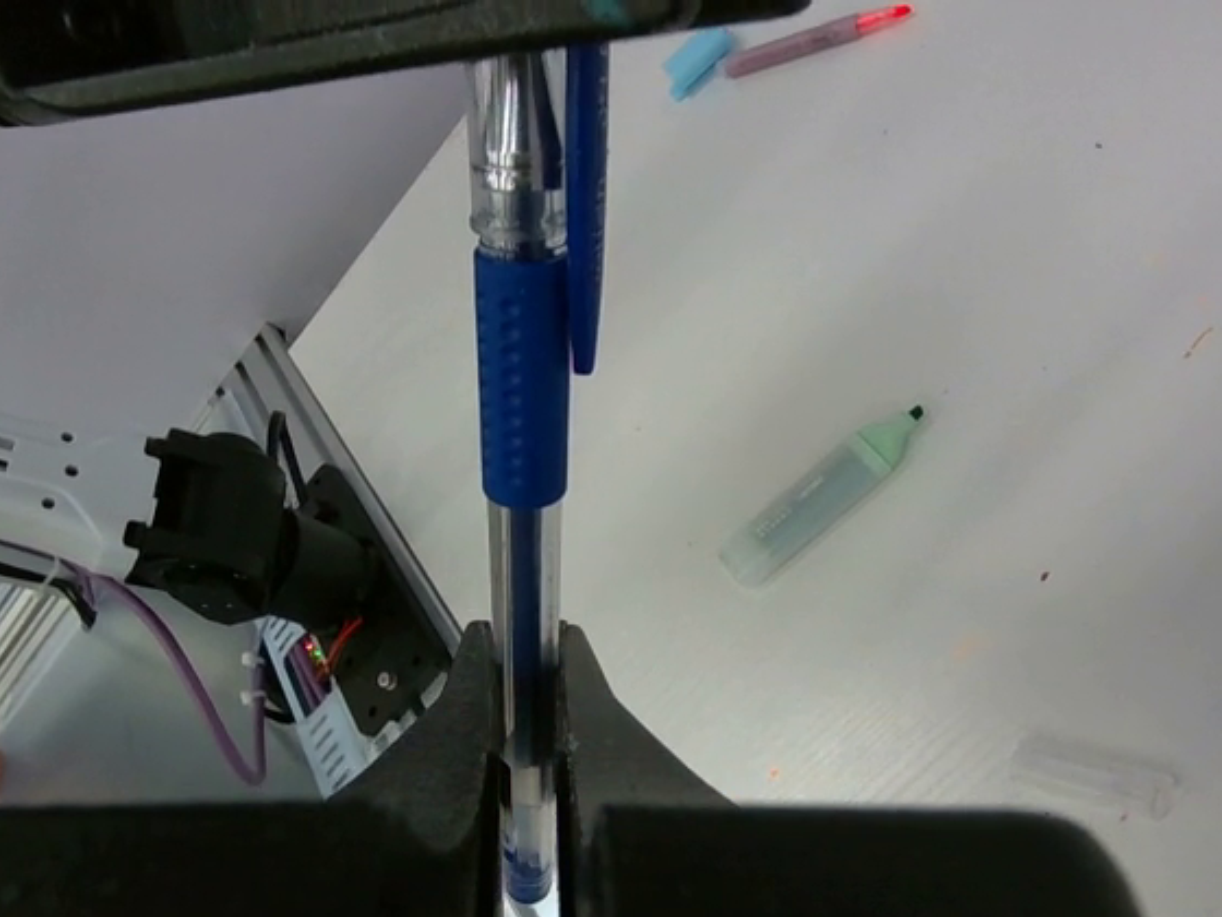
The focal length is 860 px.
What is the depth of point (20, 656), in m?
0.822
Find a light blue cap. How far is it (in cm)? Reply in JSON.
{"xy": [690, 66], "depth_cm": 49.3}
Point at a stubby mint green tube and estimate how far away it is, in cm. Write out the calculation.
Pixel: (865, 459)
Endpoints: (732, 572), (922, 411)
Size in the image = √((922 - 732)² + (572 - 411)²) = 249 px
Real size ≈ 10.2 cm
Depth = focal length · real size / size in the image = 860 · 10.2 / 249 = 35.2 cm
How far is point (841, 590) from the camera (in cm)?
34.8
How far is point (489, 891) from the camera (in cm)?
6.2
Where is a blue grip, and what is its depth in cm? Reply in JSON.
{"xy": [520, 295], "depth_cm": 8.6}
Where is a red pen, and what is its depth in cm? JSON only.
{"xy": [797, 49], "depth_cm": 45.3}
